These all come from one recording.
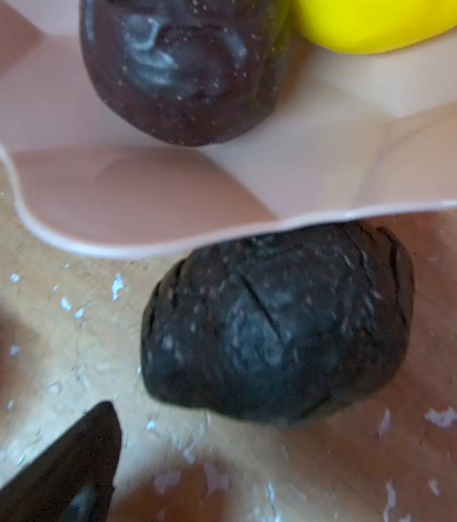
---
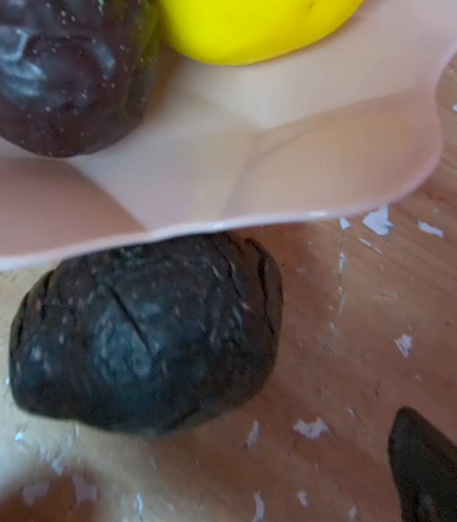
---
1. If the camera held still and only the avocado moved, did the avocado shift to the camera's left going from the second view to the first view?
no
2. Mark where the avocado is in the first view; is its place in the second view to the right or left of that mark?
left
